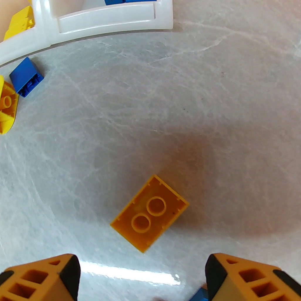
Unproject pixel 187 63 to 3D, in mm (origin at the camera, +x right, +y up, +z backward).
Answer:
(35, 80, -168)

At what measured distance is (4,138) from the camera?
0.17m

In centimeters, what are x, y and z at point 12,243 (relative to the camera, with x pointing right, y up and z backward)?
(-14.7, -9.8, -15.3)

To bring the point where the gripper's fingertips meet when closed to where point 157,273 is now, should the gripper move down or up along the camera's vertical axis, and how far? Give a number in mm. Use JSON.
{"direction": "down", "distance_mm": 48}

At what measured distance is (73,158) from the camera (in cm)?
16.1

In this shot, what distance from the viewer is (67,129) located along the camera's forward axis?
0.545 ft

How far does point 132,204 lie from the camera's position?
13.1 centimetres

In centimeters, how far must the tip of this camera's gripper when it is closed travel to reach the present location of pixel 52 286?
4.8

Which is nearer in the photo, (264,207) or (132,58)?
(264,207)

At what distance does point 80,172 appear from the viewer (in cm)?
15.9

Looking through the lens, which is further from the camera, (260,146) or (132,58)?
(132,58)

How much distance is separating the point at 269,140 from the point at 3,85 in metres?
0.26

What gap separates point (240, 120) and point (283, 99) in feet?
0.20

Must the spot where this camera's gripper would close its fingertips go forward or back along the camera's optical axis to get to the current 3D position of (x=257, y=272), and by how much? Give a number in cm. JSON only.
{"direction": "back", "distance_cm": 2.3}

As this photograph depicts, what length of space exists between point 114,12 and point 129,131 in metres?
0.11

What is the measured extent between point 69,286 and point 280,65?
25.7 cm

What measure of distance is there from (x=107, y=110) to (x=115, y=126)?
1.7 centimetres

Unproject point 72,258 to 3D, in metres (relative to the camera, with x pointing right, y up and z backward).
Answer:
(-0.036, -0.050, -0.076)

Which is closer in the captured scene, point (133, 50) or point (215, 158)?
point (215, 158)

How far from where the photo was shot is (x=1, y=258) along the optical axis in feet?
0.49

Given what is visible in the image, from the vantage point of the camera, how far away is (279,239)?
136 millimetres

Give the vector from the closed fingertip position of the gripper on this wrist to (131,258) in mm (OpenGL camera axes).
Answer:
(-11, -35, -57)

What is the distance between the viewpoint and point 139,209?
0.13m

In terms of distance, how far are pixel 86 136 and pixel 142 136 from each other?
4.8 centimetres

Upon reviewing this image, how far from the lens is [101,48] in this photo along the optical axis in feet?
0.58
